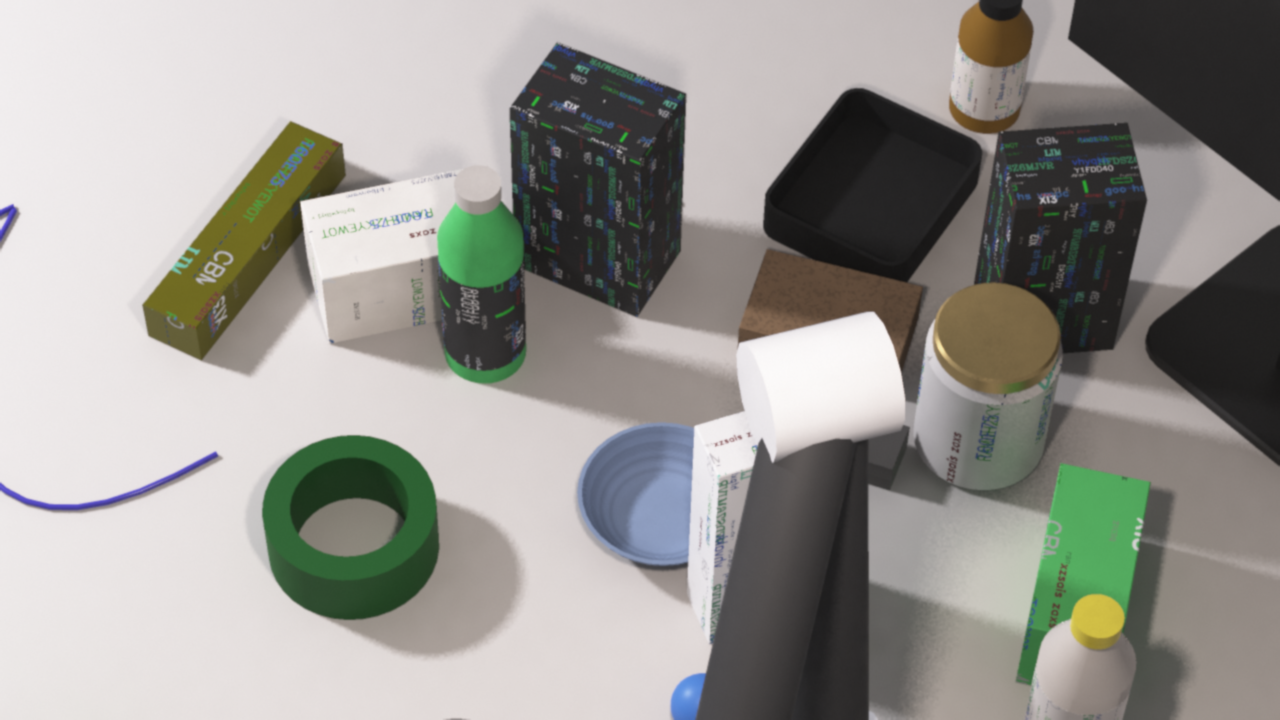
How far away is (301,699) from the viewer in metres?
1.96

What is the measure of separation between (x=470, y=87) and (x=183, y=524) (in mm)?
420

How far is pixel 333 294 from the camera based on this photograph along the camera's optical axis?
2.08 meters

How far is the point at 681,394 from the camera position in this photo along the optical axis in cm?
210.4

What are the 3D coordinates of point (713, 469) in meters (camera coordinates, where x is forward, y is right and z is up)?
(1.841, 0.044, -0.065)

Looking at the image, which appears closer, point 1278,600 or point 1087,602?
point 1087,602

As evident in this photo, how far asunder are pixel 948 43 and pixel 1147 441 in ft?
1.23

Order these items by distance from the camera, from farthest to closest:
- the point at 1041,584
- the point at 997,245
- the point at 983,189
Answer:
the point at 983,189 > the point at 997,245 > the point at 1041,584

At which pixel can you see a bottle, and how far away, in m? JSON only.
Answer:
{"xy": [1084, 666], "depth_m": 1.827}

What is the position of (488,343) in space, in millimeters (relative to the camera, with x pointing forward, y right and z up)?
(2071, -101, 11)

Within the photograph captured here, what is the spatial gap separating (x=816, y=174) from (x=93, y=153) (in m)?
0.52

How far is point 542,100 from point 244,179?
0.25 meters

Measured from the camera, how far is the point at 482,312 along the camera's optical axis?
2.04m

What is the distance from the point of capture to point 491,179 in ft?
6.50

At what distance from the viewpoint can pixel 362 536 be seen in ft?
6.67

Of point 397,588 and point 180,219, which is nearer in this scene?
point 397,588

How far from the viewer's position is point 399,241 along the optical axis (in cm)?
208.7

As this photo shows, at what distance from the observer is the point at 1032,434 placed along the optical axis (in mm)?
2019
